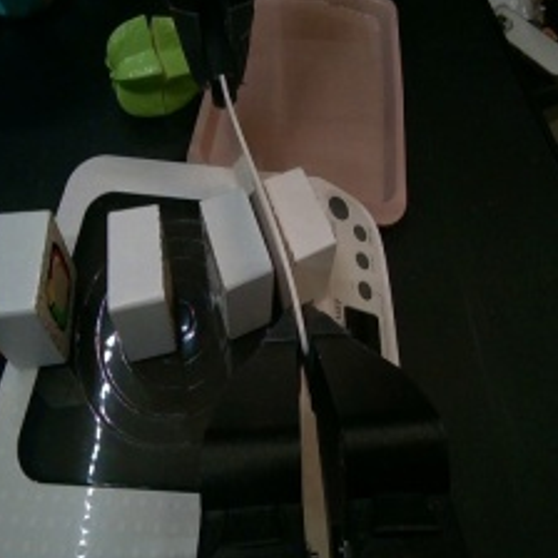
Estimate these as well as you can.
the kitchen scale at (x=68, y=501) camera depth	14.9 cm.
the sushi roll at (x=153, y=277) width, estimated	2.2 cm.
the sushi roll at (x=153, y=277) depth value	14.9 cm.
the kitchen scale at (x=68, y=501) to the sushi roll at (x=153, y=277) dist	7.3 cm.
